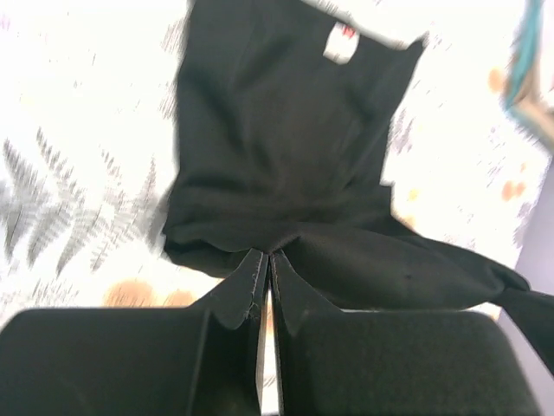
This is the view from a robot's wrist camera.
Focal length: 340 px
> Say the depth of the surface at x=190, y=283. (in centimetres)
about 29.0 cm
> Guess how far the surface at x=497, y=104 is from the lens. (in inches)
about 18.7 in
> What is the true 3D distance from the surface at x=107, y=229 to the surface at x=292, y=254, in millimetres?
about 137 mm
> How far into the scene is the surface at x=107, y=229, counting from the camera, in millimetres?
about 249 mm
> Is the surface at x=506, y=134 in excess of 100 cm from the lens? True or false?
false
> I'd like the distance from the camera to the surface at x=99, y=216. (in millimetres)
about 244 mm
